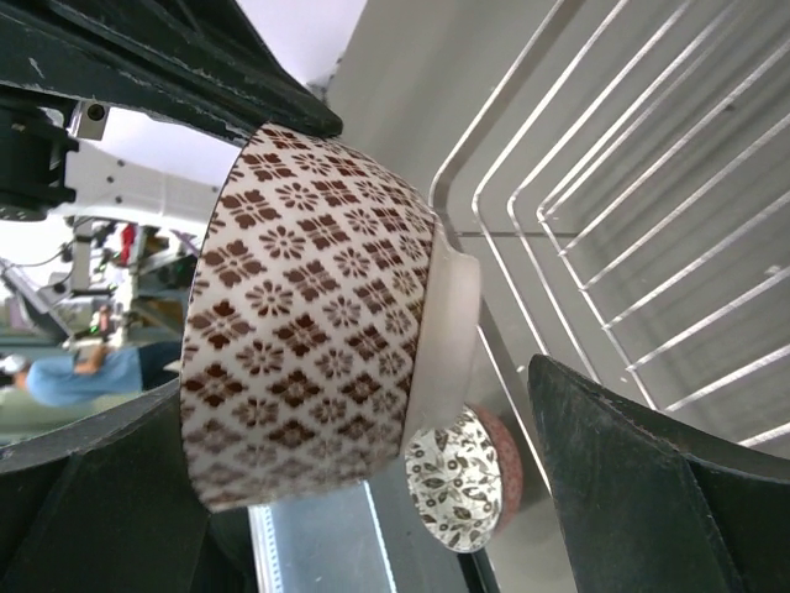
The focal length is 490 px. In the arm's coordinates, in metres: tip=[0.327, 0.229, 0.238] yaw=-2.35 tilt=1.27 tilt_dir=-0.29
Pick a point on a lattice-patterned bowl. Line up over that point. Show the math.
Lattice-patterned bowl: pixel (336, 302)
Spot straight below the gripper: (707, 366)
Error right in the picture ~ 0.034 m (measured parallel to the ground, though from here the point appears left of the landing spot)
Error up in the picture ~ 0.014 m
Picture right, in the arm's axes = (cos(yaw), sin(yaw)) = (cos(-2.35), sin(-2.35)) = (-0.703, -0.711)
Picture up, in the arm's axes = (-sin(yaw), cos(yaw)) = (0.711, -0.703)
Move = error right * picture right + error up * picture up = 0.034 * (-0.703, -0.711) + 0.014 * (0.711, -0.703) = (-0.014, -0.034) m
Target = tip + move = (0.327, 0.229) + (-0.014, -0.034) = (0.313, 0.195) m
Distance to move = sqrt((-0.014)**2 + (-0.034)**2) = 0.037 m
Lined up to begin with (within 0.02 m)? 0.037 >= 0.02, so no
